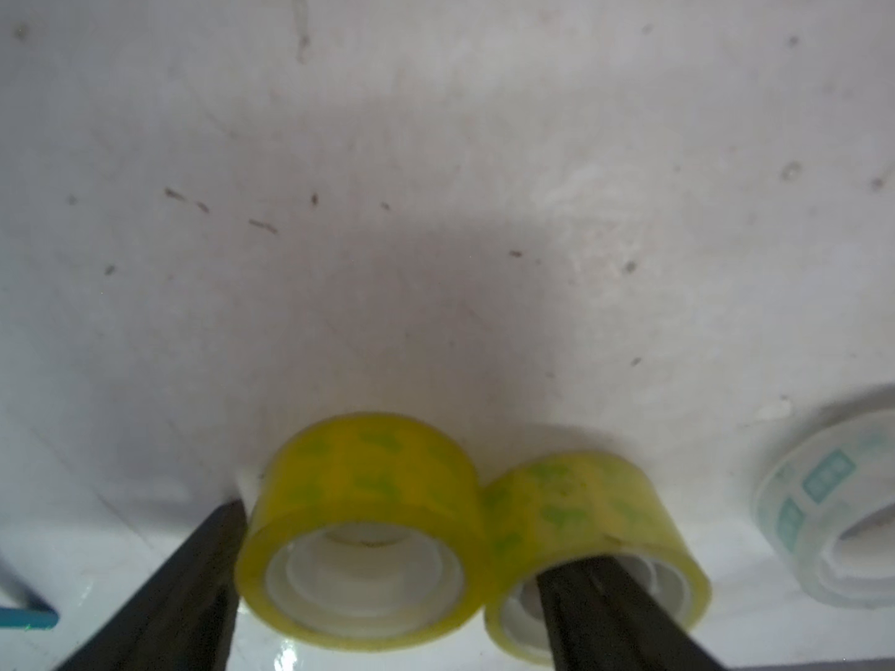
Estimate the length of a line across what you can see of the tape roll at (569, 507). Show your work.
True size ≈ 3.6 cm
Edges: (494, 575), (674, 527)
Size in the image = √((674 − 494)² + (575 − 527)²) = 186 px
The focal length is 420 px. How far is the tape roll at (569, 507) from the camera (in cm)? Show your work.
Distance from the camera = focal length × true size / size in the image = 420 × 3.6 / 186 = 8.1 cm
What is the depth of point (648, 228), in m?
0.064
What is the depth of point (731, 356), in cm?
7.5
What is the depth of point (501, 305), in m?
0.070
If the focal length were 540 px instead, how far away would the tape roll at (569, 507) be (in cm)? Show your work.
Distance from the camera = focal length × true size / size in the image = 540 × 3.6 / 186 = 10.5 cm
